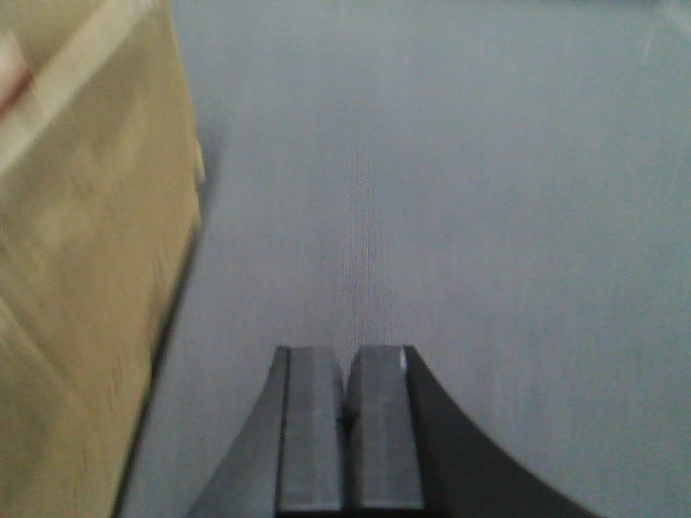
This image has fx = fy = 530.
Need the closer of the point at (583,106) and the tan box seen at (76,270) to the camera.
The tan box seen at (76,270).
6.6 inches — is the point at (189,213) closer than that to the camera?
No.
From the camera's point of view, is the point at (219,489) more than 6.1 inches away?
No.
Tell me how far into the scene the point at (481,261) sits, measured from the camera.
16.4 inches.
Estimate the real-world distance between the point at (583,106) and the point at (189,213).
17.3 inches.
How far off is the point at (560,299) from whoever took this picture?
15.4 inches.
